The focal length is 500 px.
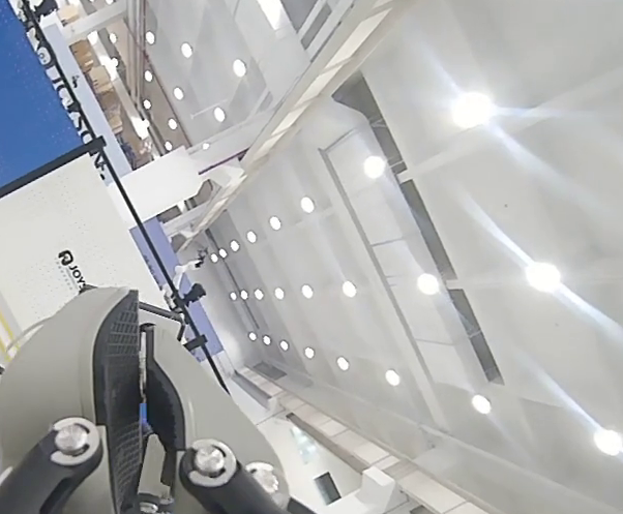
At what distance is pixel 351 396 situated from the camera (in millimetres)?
7397

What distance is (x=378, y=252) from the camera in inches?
234.34

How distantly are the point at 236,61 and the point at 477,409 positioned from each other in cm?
482.7

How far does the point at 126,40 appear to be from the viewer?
6.985m

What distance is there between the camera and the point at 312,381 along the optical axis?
7.877 m

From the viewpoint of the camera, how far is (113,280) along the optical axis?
9.999 feet

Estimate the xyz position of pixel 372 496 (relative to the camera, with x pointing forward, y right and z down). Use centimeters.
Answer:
(617.0, 79.1, 292.6)

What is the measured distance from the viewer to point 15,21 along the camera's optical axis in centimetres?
283.7

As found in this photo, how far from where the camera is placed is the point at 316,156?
6.130 meters

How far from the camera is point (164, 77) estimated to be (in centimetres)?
721.4

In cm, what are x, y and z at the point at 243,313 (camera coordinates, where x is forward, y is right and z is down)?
(755.0, -97.6, 83.5)

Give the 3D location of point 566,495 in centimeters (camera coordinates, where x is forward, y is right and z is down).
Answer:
(493.5, 229.6, 216.2)

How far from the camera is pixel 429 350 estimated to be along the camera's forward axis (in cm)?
586.8
